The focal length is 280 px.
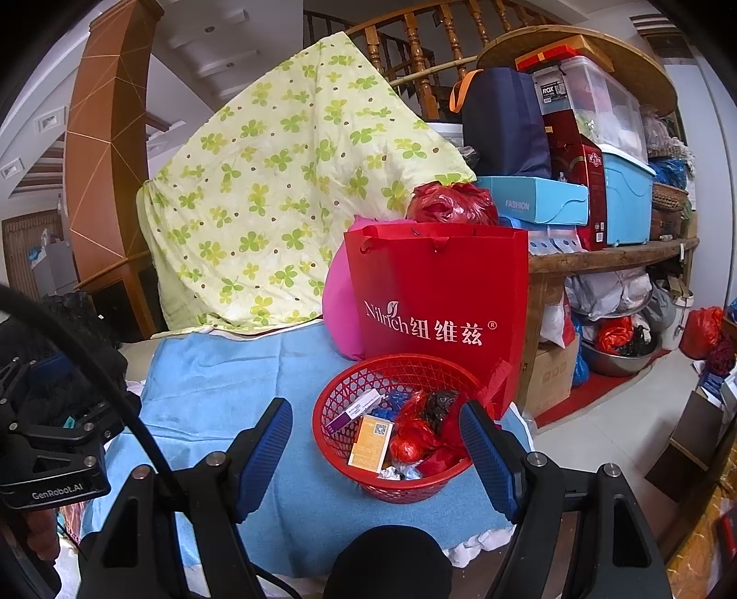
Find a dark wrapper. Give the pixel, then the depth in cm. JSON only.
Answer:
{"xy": [440, 403], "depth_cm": 39.7}

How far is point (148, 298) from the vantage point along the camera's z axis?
3.293 feet

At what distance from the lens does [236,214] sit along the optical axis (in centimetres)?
106.6

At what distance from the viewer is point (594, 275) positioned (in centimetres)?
82.0

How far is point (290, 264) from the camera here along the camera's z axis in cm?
114.0

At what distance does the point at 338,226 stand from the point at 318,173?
214 mm

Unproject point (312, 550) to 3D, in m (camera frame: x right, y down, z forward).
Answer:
(-0.084, 0.311, 0.295)

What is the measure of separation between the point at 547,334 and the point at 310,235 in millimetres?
981

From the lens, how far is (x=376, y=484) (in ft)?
0.861

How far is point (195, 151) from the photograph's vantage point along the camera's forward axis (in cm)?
93.5

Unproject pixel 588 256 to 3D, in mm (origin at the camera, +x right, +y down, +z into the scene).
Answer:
(581, -187, 587)

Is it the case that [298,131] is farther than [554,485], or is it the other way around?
[298,131]

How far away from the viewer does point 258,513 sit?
13.33 inches

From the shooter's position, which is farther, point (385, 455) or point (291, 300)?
point (291, 300)

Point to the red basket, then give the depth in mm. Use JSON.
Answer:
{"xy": [396, 443], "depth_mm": 354}

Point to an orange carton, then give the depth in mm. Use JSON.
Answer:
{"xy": [371, 443], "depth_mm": 363}

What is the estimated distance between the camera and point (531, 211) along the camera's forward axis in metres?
0.532

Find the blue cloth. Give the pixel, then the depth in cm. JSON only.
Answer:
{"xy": [221, 369], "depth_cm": 77.0}

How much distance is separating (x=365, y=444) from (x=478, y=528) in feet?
0.727

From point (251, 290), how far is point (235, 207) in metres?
0.385

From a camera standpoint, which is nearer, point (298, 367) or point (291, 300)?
point (298, 367)
